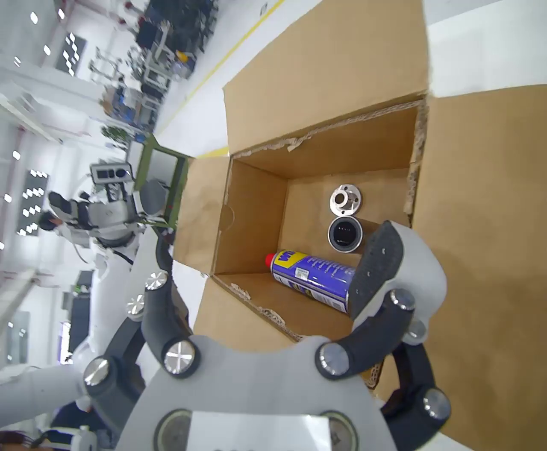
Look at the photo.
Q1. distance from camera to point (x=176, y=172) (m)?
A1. ~1.806 meters

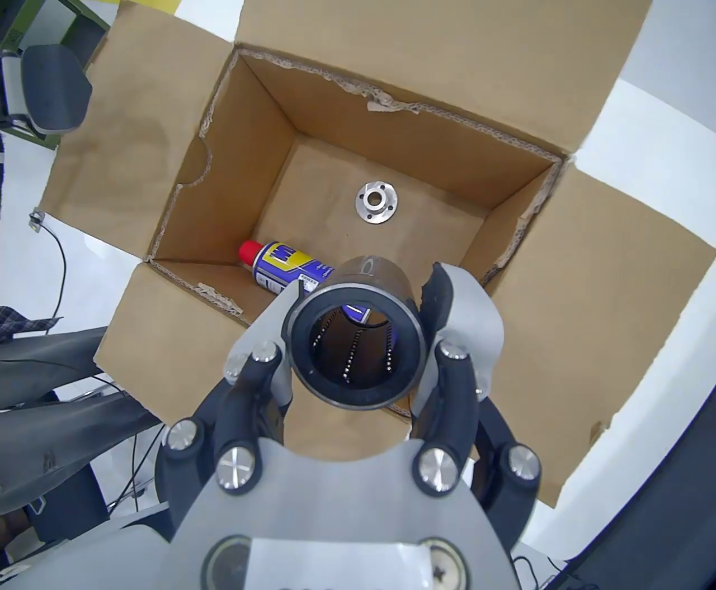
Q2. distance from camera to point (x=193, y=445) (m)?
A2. ~0.070 meters

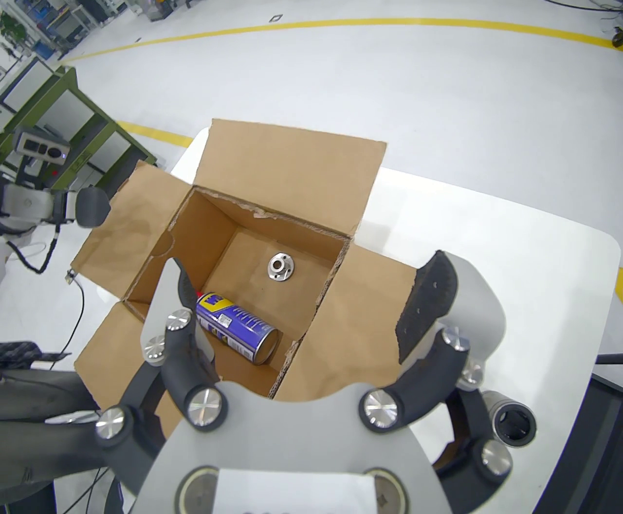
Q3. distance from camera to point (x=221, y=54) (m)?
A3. ~2.132 meters

